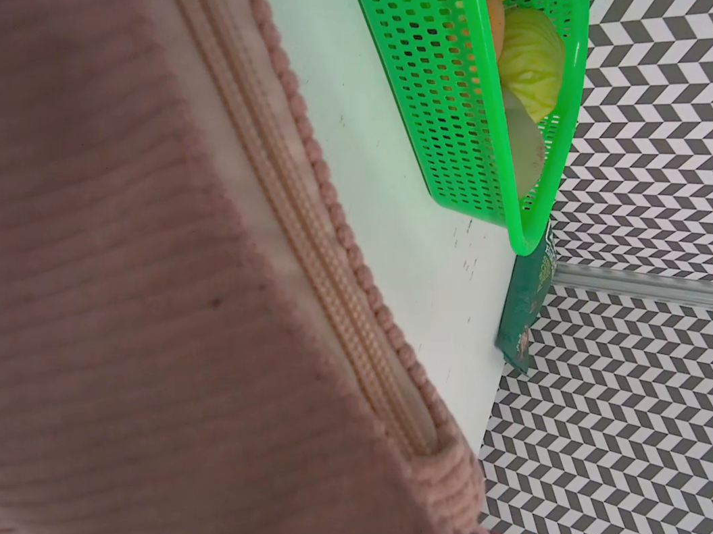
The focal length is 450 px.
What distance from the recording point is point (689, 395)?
72.3 cm

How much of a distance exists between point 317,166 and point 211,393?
3.5 cm

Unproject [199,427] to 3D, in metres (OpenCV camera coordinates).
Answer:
(-0.023, 0.022, 0.067)

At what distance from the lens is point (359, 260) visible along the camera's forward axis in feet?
0.24

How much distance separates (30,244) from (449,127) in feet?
1.01

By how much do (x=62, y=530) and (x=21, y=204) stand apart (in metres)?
0.05

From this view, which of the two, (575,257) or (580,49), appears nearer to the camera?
(580,49)

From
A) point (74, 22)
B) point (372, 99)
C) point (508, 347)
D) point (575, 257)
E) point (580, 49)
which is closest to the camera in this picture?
point (74, 22)

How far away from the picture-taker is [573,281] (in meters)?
0.86

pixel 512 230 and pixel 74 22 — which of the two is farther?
pixel 512 230

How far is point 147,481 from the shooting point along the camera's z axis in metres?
0.07

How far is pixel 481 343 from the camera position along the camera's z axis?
2.184ft

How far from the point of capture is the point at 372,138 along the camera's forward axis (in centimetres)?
35.3

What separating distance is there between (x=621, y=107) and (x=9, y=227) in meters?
0.65

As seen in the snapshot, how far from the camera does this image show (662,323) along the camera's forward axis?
78.0 cm

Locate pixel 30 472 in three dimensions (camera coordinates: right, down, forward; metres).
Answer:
(-0.049, 0.029, 0.071)

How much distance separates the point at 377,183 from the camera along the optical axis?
36.7 centimetres

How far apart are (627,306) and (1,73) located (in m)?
0.94

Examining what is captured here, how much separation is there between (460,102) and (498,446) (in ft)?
2.19

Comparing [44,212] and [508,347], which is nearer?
[44,212]

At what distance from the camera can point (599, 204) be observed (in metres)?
0.73

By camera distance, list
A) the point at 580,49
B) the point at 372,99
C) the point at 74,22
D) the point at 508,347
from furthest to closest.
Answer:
the point at 508,347 → the point at 580,49 → the point at 372,99 → the point at 74,22

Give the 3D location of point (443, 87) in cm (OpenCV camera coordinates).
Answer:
(6.1, -11.5, 31.0)
